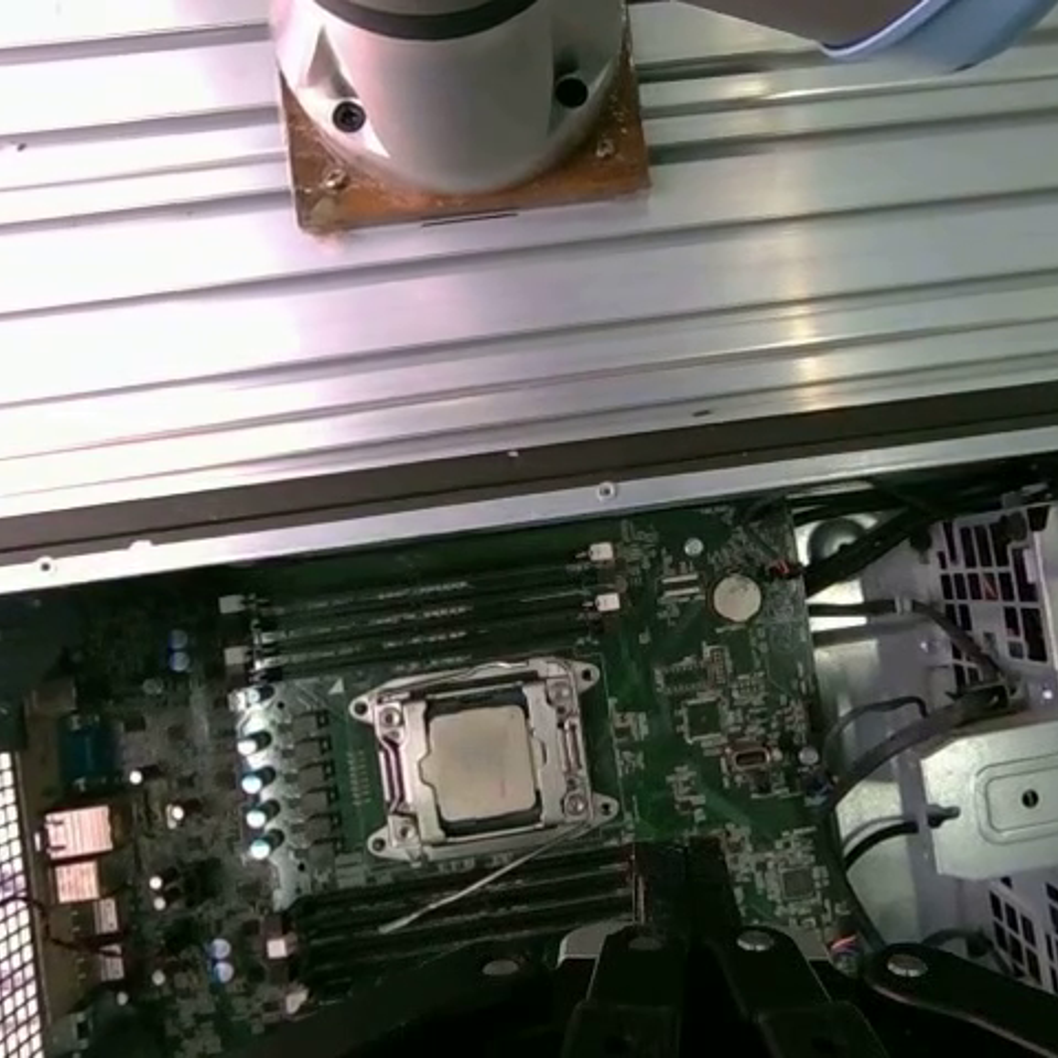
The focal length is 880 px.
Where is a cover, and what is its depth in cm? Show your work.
Position in the image: (397, 772)
Edges: (382, 773), (585, 743)
Apparent size = sqrt((585 - 382)^2 + (773 - 743)^2) = 205 px
True size ≈ 8.3 cm
Distance from the camera = focal length * true size / apparent size = 880 * 8.3 / 205 = 35.6 cm
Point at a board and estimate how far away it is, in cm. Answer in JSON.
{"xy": [691, 706], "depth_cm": 36.8}
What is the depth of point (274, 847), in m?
0.350
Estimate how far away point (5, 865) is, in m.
0.302
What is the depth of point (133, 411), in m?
0.385
